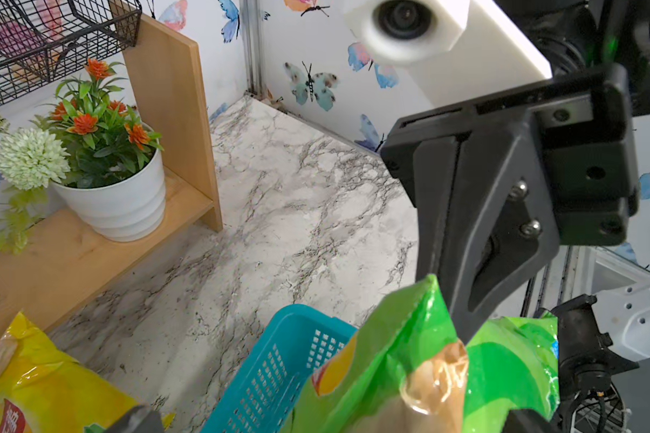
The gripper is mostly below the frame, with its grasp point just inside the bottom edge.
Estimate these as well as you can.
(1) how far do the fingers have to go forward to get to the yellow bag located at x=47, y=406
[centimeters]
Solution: 16.2 centimeters or so.
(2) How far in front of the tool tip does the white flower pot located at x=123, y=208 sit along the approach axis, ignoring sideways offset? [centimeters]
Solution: Still 33.4 centimeters.
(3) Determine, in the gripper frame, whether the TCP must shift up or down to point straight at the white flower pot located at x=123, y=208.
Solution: You'd move down.
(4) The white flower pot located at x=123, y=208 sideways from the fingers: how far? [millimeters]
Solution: It's 251 millimeters to the left.
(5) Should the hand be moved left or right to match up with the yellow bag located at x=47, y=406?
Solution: The yellow bag located at x=47, y=406? left.
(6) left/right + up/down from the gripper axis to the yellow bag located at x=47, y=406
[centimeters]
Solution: It's 26.1 centimeters to the left and 20.6 centimeters down in the gripper's frame.
